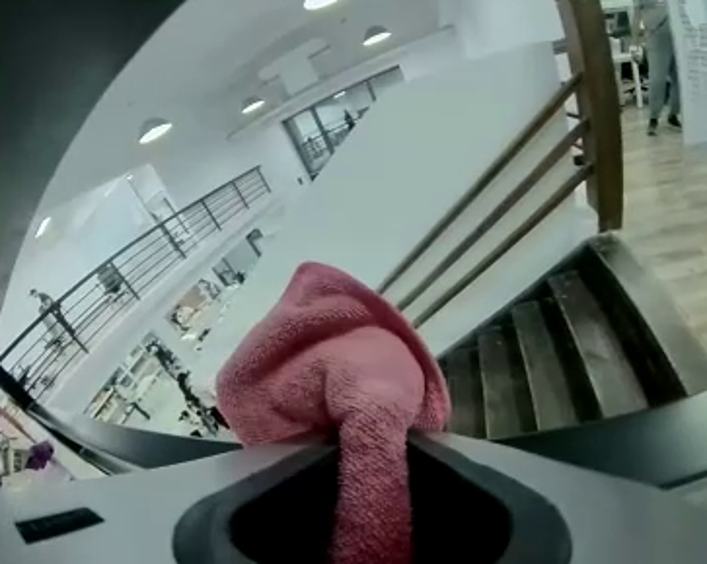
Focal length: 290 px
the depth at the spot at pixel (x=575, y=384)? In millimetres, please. 1057mm
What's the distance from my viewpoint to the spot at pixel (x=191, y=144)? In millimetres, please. 6147mm
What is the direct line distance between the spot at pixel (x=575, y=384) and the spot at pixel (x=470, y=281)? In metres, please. 0.845m
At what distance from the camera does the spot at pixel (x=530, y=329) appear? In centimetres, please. 141.9cm
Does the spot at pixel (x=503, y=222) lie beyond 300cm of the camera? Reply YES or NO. NO
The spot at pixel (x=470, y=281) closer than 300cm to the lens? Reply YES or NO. YES
